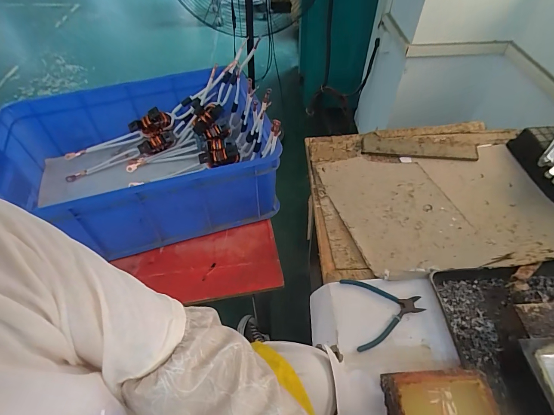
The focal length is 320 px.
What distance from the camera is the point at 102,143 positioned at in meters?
0.933

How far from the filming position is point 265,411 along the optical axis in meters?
0.301

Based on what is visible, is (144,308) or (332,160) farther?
(332,160)

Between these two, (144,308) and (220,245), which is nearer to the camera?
(144,308)

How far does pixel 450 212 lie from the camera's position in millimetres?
745

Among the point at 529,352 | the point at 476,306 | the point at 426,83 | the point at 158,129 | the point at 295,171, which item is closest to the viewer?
the point at 529,352

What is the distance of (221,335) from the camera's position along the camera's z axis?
337 millimetres

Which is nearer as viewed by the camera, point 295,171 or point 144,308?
point 144,308

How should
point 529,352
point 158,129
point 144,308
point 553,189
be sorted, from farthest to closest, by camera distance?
point 158,129
point 553,189
point 529,352
point 144,308

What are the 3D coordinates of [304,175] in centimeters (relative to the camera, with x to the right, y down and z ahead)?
(15.0, -17.8, 175.2)

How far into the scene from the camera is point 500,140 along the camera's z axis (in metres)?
0.911

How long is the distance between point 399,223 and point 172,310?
0.583 metres

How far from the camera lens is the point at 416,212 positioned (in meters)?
0.754

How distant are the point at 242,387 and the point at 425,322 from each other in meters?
0.389

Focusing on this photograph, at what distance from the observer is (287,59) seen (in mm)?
2710

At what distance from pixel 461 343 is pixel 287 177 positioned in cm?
133.9

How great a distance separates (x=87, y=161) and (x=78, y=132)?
3.31 inches

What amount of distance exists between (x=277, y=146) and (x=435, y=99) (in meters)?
1.055

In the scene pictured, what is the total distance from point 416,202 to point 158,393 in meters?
0.692

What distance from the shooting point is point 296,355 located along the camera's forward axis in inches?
19.36

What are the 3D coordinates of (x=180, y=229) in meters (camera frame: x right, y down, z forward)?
(-0.222, 0.050, 0.737)

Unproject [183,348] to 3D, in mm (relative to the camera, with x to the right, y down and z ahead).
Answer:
(-85, 128, 291)

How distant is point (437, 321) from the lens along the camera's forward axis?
558 millimetres
